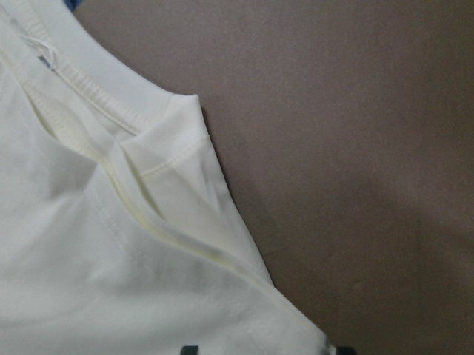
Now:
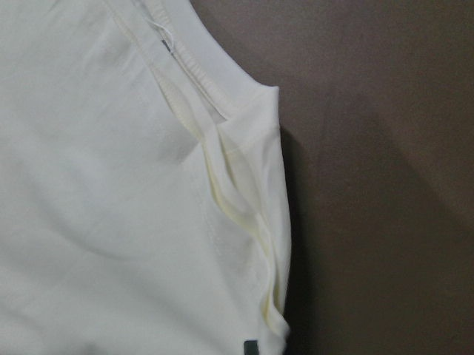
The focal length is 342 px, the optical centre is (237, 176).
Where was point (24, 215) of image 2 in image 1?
out of view
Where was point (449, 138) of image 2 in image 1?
out of view
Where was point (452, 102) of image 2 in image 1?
out of view
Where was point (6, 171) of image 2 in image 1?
out of view
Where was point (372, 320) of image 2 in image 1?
out of view
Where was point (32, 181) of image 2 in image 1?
out of view
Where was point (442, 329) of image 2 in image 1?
out of view
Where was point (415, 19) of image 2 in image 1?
out of view
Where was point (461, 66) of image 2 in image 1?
out of view
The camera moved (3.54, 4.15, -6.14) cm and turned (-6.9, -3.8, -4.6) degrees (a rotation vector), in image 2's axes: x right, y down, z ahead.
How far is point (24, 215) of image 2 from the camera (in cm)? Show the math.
Match in image 1: out of view, so can't triangulate
Depth by eye ~ 25.5 cm
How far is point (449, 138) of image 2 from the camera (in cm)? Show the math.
Match in image 1: out of view, so can't triangulate
Depth by eye ~ 18.8 cm
